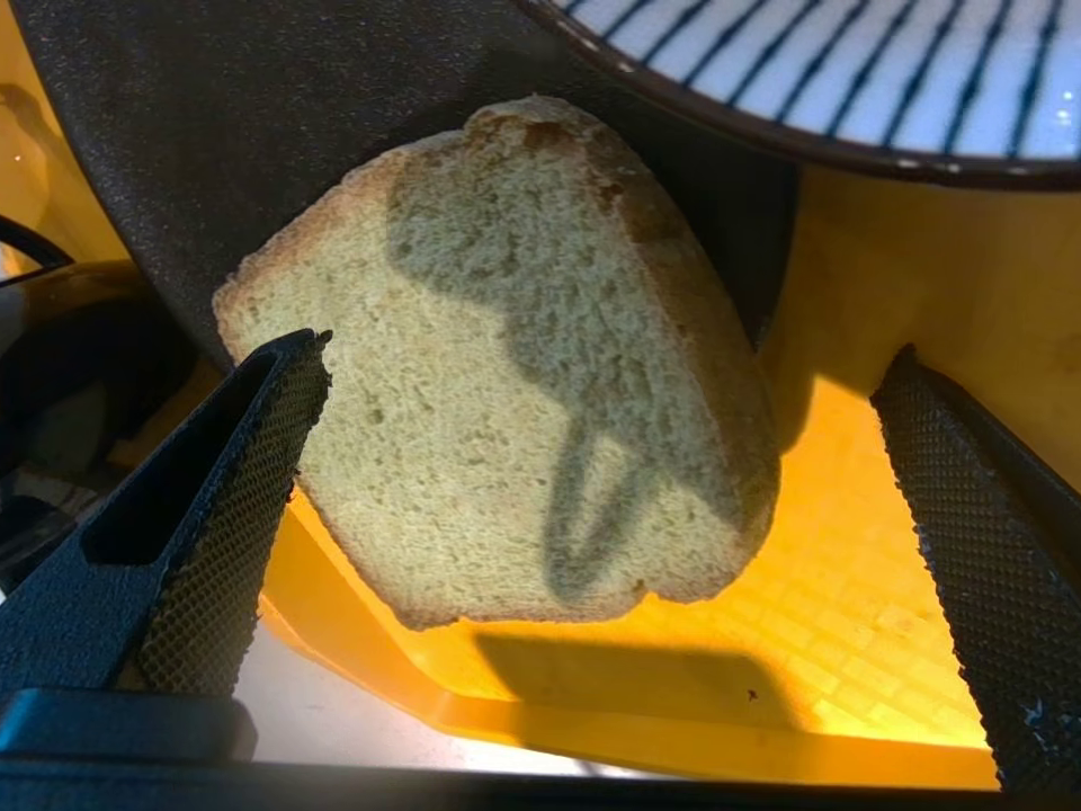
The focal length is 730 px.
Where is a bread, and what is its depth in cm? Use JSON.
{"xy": [537, 463], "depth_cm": 13.5}
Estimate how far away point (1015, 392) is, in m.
0.11
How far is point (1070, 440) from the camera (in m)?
0.11
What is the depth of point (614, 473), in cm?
12.4
